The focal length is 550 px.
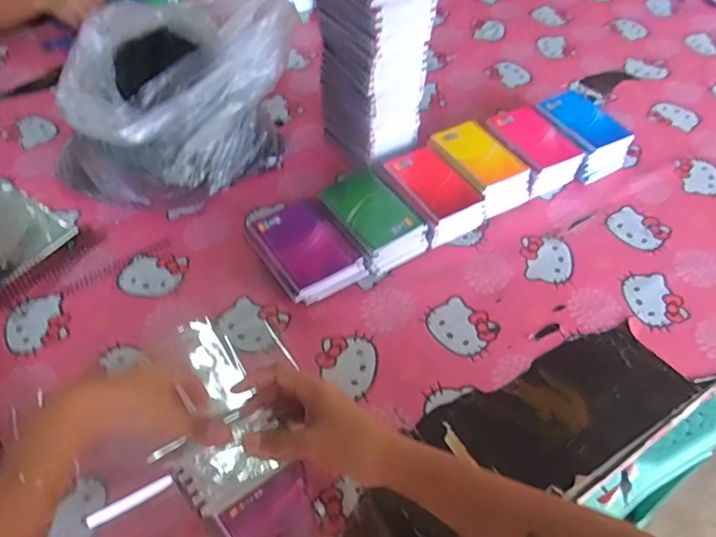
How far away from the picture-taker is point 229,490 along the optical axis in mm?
433

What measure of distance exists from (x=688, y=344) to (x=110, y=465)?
0.690 m

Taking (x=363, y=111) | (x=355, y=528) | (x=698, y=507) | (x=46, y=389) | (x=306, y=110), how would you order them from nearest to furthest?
(x=355, y=528)
(x=46, y=389)
(x=363, y=111)
(x=306, y=110)
(x=698, y=507)

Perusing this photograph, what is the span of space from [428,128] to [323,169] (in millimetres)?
218

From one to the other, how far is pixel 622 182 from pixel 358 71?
454mm

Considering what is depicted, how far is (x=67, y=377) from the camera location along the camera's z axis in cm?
62.7

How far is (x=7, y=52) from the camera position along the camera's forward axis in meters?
1.060

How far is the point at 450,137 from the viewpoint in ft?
2.692

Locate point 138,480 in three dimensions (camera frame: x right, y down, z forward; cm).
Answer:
(-22.7, 21.8, 56.7)

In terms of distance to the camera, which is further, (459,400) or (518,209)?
(518,209)

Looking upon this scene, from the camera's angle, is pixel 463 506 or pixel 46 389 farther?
pixel 46 389

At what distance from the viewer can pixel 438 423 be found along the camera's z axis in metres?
0.607

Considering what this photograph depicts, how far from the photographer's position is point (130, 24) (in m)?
0.714

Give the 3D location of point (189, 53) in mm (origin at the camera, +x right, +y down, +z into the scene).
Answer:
(-217, -277, 708)

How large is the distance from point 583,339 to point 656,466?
15.95 inches

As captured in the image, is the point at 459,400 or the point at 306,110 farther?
the point at 306,110

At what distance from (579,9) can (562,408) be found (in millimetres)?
978

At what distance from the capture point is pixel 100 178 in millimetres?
754

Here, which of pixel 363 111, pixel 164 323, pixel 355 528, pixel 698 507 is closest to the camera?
pixel 355 528

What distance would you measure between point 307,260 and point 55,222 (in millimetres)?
386

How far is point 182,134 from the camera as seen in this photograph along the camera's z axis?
0.704 metres

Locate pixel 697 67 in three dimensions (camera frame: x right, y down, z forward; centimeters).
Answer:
(64.4, -38.3, 104.4)

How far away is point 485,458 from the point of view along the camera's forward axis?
1.905 ft
